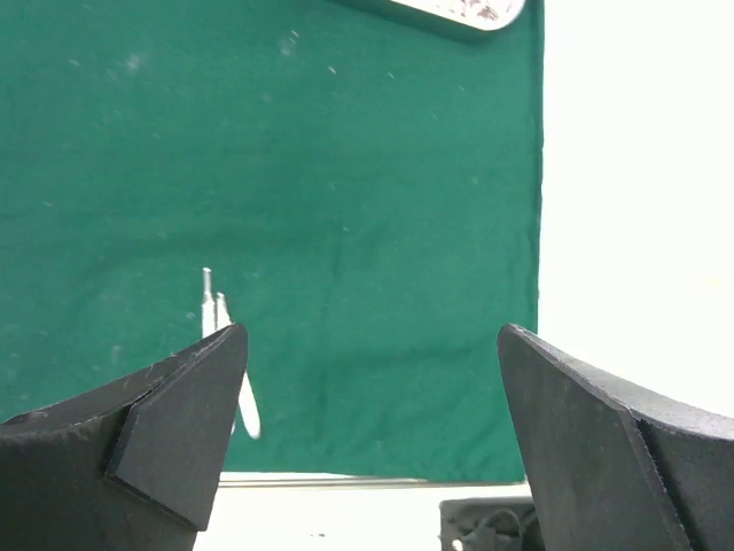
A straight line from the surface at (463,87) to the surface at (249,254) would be 10 inches long.
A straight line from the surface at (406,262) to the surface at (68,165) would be 13 inches long.
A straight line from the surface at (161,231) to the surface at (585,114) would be 16 inches long.
